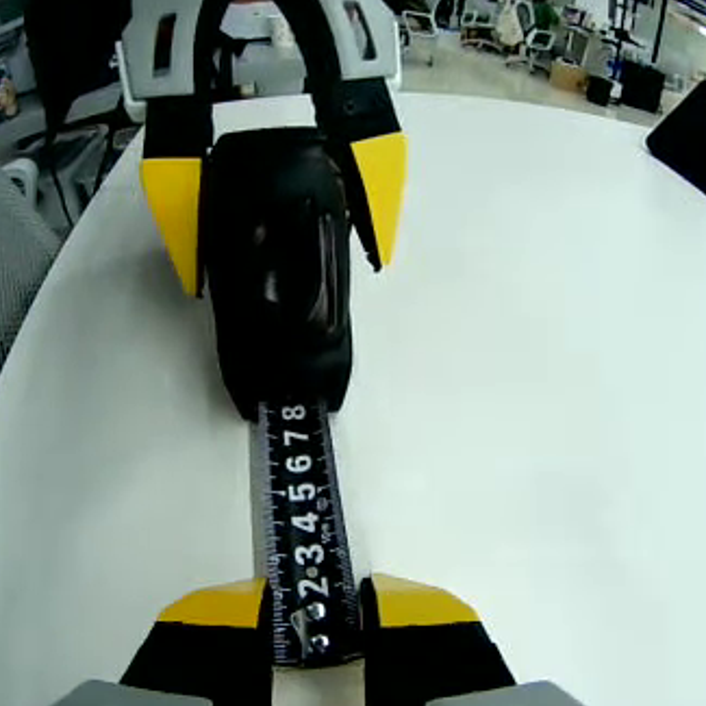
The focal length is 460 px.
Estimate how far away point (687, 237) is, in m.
0.258
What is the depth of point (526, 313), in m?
0.199
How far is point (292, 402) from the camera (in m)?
0.153
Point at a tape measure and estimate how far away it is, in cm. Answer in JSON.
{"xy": [303, 515], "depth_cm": 13.0}
